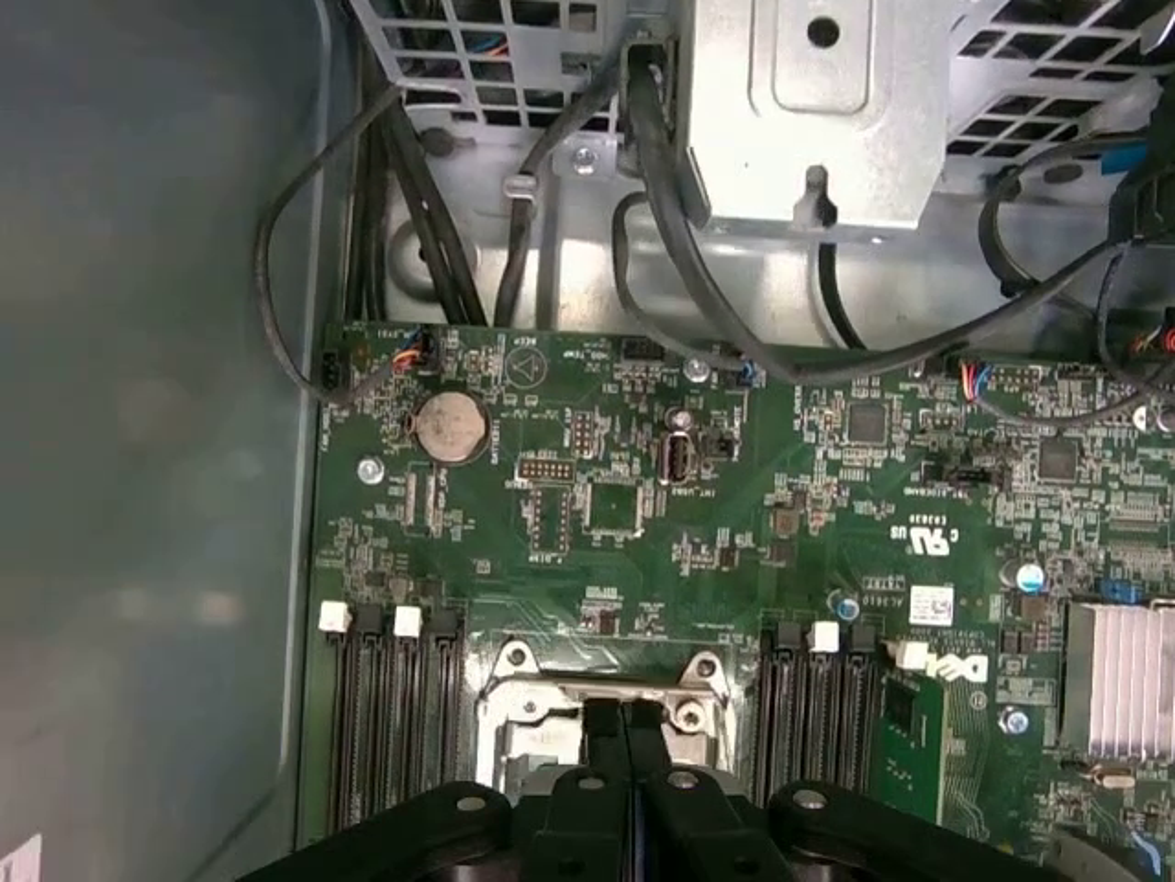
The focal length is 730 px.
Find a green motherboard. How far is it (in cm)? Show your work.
Position in the image: (590, 513)
Edges: (310, 582), (1160, 601)
Apparent size = sqrt((1160 - 310)^2 + (601 - 582)^2) = 850 px
Real size: about 24.9 cm
Depth = focal length * real size / apparent size = 730 * 24.9 / 850 = 21.4 cm
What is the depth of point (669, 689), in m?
0.209
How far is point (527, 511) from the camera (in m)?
0.215
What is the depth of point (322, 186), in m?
0.210
